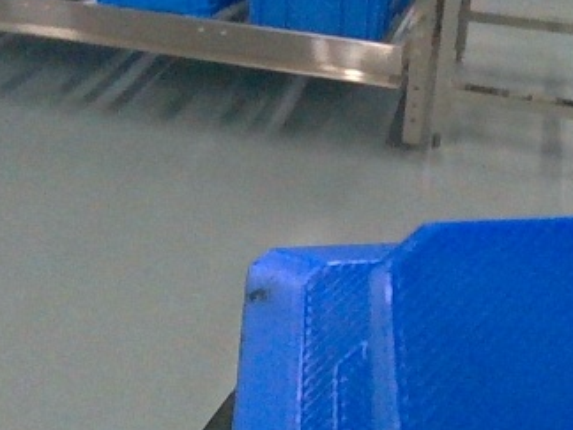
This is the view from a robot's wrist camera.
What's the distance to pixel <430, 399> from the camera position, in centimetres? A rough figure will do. ~6 cm.
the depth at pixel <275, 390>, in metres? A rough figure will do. ~0.07 m.
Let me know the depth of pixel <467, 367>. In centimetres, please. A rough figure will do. ~6 cm.
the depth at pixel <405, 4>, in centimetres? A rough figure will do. ~187 cm.
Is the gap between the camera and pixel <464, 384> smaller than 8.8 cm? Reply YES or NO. YES.
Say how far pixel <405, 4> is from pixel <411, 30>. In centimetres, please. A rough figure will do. ~15 cm.
